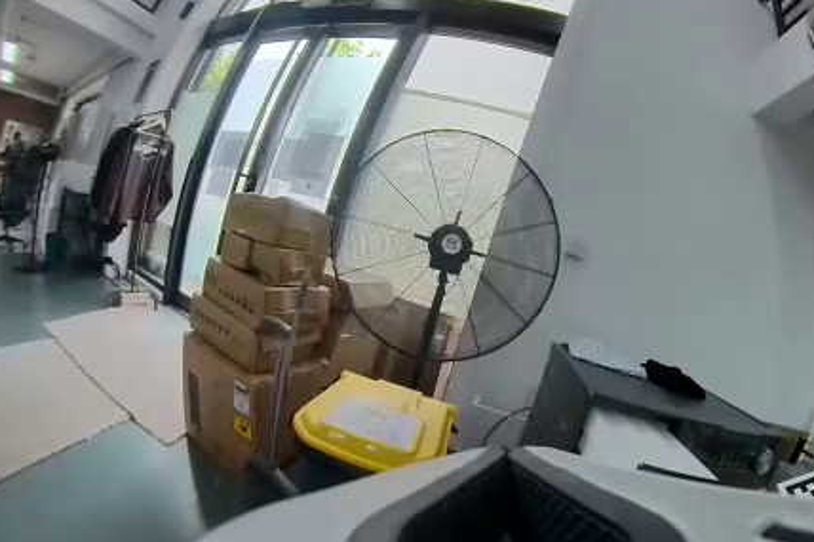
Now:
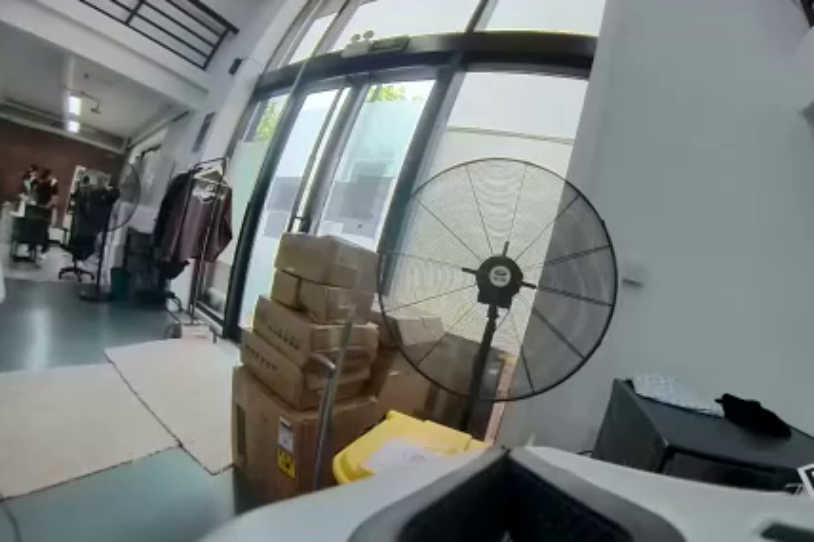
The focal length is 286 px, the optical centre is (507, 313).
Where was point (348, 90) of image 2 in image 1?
[306, 42]
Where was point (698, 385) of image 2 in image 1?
[625, 348]
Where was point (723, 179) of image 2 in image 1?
[668, 168]
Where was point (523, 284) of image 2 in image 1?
[473, 252]
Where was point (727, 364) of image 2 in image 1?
[655, 332]
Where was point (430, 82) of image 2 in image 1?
[392, 41]
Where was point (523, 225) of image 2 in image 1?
[476, 196]
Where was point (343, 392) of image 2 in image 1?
[296, 354]
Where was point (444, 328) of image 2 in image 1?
[394, 292]
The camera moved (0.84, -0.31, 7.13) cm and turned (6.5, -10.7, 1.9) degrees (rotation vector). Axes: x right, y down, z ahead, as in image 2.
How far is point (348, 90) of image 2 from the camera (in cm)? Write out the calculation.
Same point in image 1: (306, 42)
Lens distortion: too large to triangulate
Depth ≈ 182.7 cm
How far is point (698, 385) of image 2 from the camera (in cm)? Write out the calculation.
Same point in image 1: (625, 348)
Lens distortion: too large to triangulate
Depth ≈ 108.4 cm
